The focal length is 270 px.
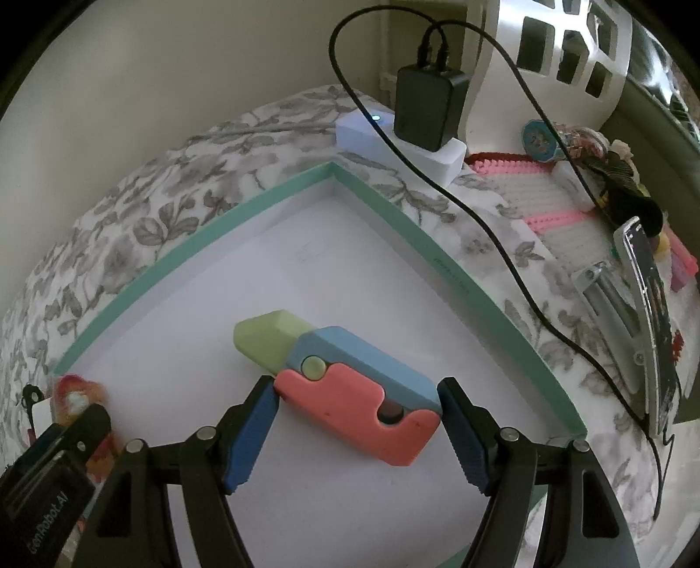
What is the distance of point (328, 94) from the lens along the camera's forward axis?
0.946 ft

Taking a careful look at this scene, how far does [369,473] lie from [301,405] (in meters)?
0.05

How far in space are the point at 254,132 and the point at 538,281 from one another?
31.8 cm

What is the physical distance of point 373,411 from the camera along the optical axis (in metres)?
0.10

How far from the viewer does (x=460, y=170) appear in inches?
7.82

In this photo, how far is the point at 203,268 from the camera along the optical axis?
160 millimetres

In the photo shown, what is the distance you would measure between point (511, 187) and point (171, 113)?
0.46m

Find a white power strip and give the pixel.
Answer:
(372, 135)

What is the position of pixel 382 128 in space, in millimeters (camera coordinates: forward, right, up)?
(188, 23, 150)

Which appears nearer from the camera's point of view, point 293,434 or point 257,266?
point 293,434

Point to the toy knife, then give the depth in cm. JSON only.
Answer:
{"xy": [350, 384], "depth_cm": 10.0}

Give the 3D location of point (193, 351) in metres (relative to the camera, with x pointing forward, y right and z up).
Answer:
(0.138, -0.096, -0.026)

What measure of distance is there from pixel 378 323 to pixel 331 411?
0.188 feet

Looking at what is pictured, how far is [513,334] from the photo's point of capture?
113mm

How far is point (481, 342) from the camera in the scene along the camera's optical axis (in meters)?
0.13

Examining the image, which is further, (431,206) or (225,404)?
(431,206)

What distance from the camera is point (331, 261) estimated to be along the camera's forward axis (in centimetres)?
16.0

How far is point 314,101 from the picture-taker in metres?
0.28
